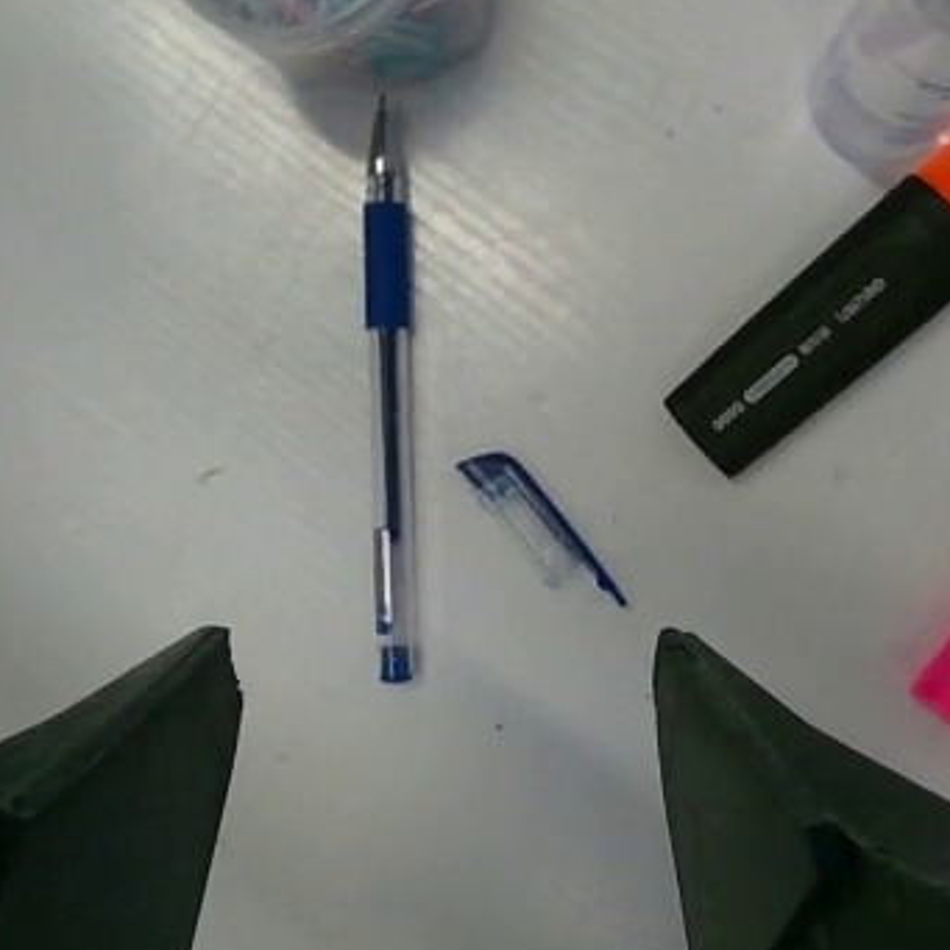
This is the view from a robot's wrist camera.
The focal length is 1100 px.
Teleop check — nudging the hand 15 centimetres forward, would it still be short of the blue pen?

No

Within 2.4 centimetres, is the end effector aimed at the blue pen?

No

